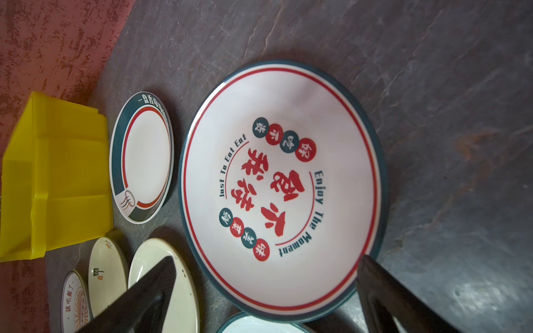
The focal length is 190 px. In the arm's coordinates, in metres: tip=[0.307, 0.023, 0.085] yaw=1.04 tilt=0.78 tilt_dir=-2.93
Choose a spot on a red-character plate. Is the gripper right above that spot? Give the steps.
Red-character plate: at (282, 184)
Where the gripper would land: (309, 233)
Gap right in the picture: about -0.023 m
Gap up in the picture: about 0.037 m
Picture right, in the arm's axes = (cos(yaw), sin(yaw)) = (cos(1.04), sin(1.04)) = (0.506, 0.862)
Picture up, in the arm's axes = (-sin(yaw), cos(yaw)) = (-0.862, 0.506)
Move = gap right * picture right + gap up * picture up = -0.023 * (0.506, 0.862) + 0.037 * (-0.862, 0.506) = (-0.044, -0.001) m
New position = tip + move = (0.307, 0.023) + (-0.044, -0.001) = (0.263, 0.022) m
Length of the move = sqrt((-0.044)^2 + (-0.001)^2) = 0.044 m
Lined up (within 0.02 m)? 0.044 >= 0.02, so no
